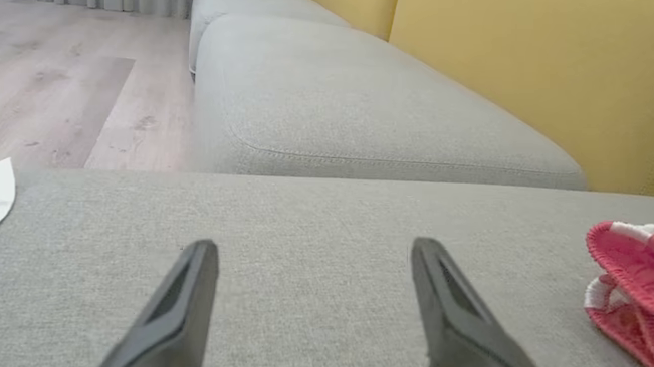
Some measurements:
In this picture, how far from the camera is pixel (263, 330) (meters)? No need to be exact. 0.23 m
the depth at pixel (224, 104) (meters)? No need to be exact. 0.74 m
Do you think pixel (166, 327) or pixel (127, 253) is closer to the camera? pixel (166, 327)
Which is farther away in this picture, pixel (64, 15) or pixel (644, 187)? pixel (64, 15)
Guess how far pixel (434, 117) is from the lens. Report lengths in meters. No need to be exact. 0.74 m
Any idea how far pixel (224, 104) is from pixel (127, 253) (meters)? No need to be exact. 0.49 m
